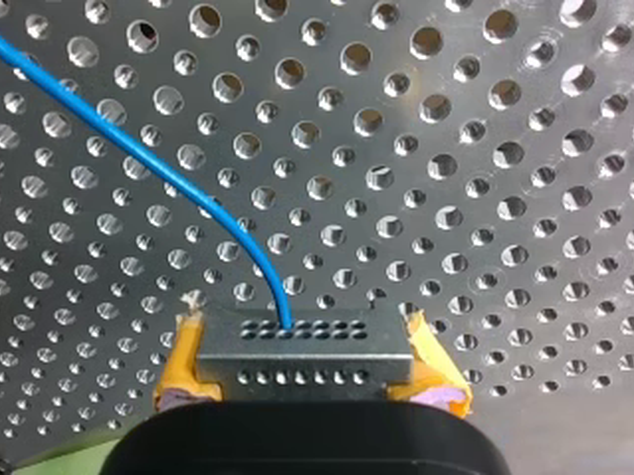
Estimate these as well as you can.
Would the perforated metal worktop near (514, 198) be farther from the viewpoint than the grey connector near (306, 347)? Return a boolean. true
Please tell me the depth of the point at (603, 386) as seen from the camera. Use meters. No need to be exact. 0.25 m.
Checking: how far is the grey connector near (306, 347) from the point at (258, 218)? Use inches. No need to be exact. About 4 in.
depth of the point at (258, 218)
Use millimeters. The depth is 213 mm.
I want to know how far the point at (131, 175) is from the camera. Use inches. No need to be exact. The camera is 8 in from the point at (131, 175).
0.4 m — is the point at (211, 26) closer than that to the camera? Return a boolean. true
